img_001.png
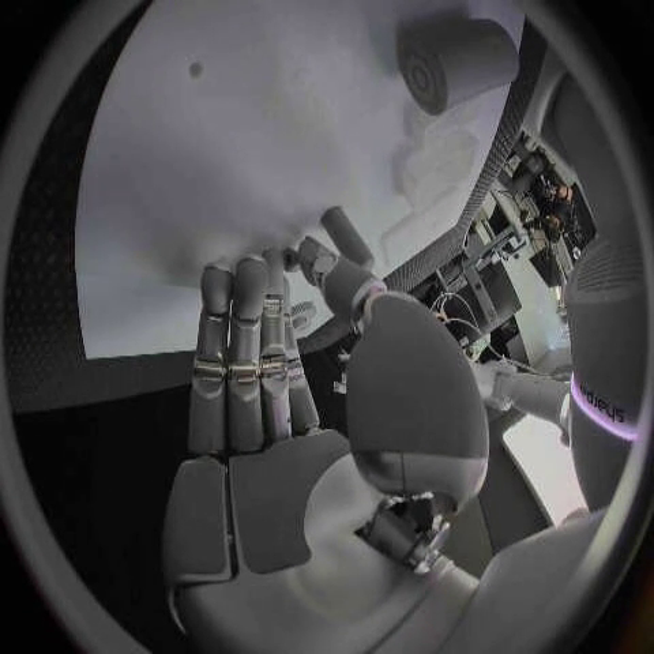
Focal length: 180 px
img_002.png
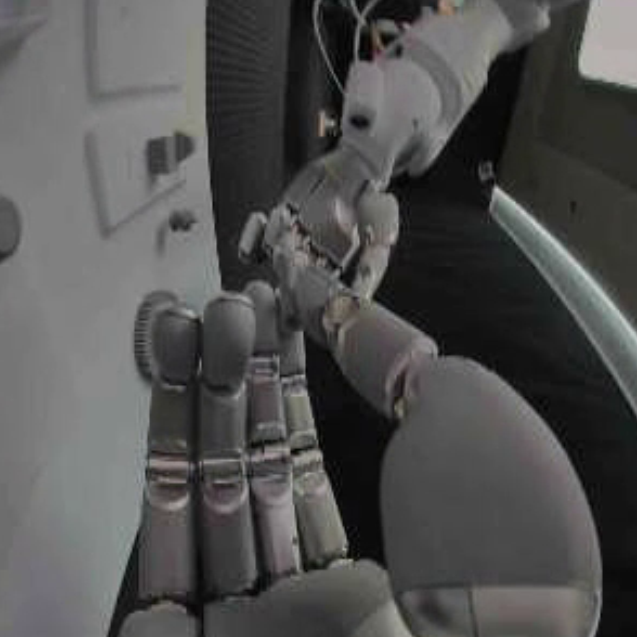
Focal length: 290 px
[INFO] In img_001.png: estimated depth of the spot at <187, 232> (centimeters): 7.1
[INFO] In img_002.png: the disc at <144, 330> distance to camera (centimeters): 20.0
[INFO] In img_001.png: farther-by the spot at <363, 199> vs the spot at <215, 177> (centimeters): 6.6
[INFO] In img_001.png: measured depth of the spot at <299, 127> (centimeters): 6.1
